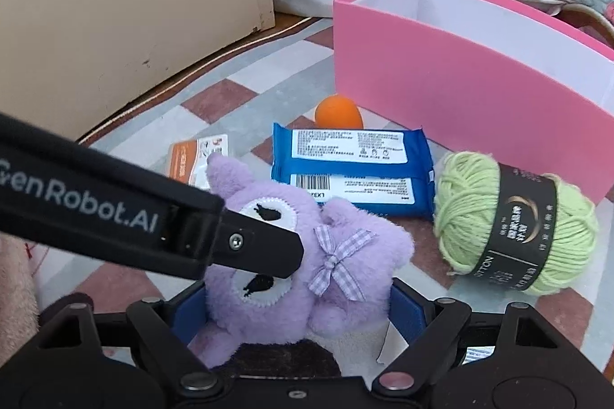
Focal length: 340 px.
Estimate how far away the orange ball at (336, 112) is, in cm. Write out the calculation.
Actual span: about 3.9 cm
Endpoints: (315, 112), (359, 112)
Apparent span = 359 - 315 = 44 px
Distance from the camera = focal length * actual span / apparent span = 340 * 3.9 / 44 = 30.1 cm
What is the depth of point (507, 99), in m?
0.202
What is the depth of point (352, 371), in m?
0.190
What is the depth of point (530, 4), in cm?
31.3
